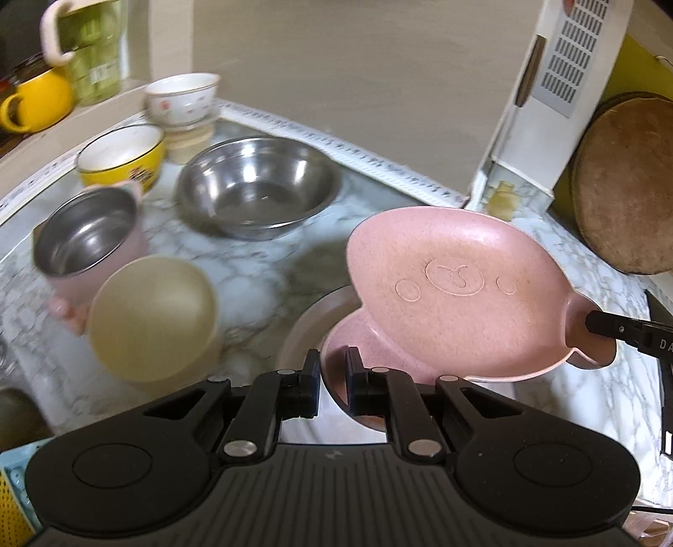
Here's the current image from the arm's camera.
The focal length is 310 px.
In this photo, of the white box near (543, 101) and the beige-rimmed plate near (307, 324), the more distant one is the white box.
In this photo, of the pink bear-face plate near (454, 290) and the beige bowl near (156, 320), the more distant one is the beige bowl.
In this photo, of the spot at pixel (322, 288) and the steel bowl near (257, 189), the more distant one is the steel bowl near (257, 189).
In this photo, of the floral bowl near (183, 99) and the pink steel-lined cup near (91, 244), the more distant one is the floral bowl.
